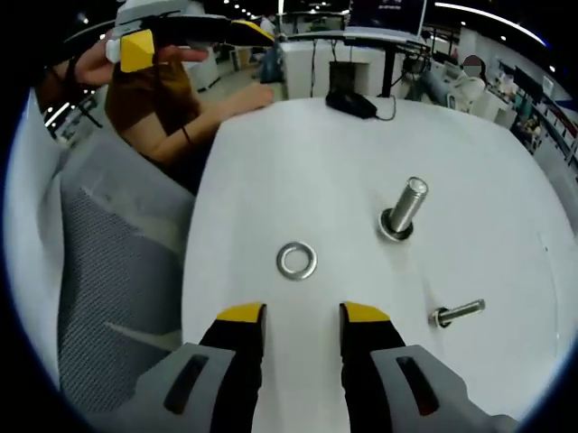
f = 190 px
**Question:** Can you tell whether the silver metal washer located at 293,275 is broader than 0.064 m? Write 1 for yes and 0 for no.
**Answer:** 0

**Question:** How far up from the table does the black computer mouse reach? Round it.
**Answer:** about 0.03 m

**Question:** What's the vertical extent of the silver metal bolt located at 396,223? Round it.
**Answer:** about 0.07 m

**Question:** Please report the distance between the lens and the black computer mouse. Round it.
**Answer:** about 0.30 m

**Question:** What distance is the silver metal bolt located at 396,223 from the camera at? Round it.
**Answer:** about 0.15 m

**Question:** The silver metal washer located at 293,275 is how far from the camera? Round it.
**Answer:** about 0.16 m

